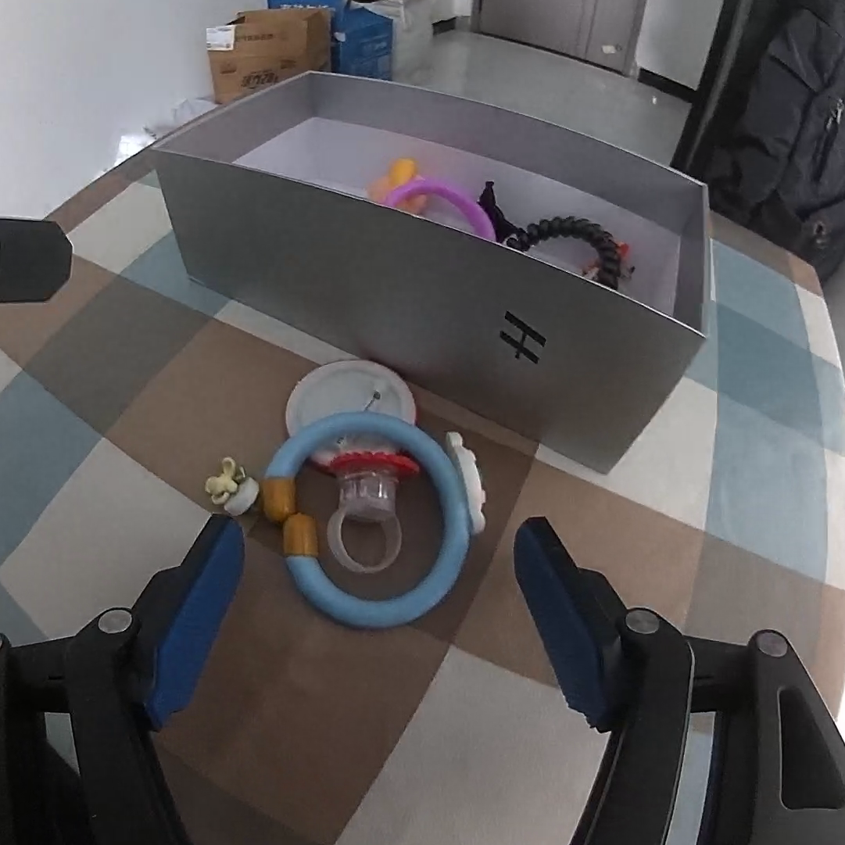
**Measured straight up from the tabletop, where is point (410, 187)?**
2.4 cm

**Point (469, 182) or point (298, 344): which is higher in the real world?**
Point (469, 182)

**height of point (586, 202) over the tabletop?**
3.3 cm

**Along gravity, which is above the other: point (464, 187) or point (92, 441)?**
Point (464, 187)

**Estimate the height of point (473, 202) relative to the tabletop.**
2.0 cm

